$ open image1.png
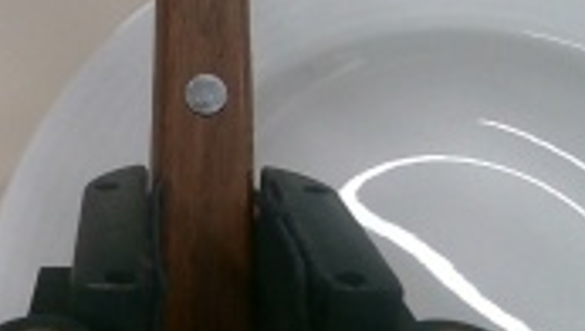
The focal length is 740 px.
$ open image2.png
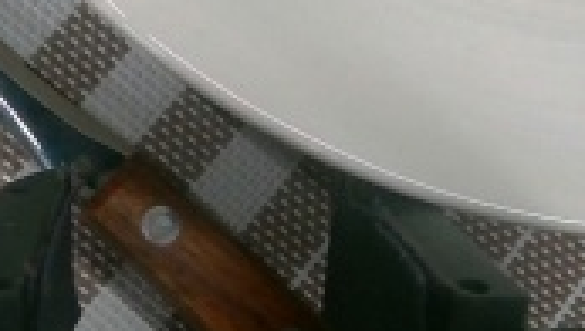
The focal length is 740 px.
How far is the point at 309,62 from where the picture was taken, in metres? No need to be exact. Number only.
0.09

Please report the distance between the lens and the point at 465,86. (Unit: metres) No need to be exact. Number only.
0.10

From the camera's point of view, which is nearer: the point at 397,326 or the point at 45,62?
point at 397,326

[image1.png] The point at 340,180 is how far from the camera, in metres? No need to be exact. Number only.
0.19

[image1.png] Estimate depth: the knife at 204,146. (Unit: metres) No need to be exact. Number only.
0.09

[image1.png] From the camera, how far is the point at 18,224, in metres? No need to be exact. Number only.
0.15

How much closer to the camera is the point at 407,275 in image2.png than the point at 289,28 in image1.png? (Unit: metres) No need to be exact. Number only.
0.09

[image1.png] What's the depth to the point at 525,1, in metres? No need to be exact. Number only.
0.18

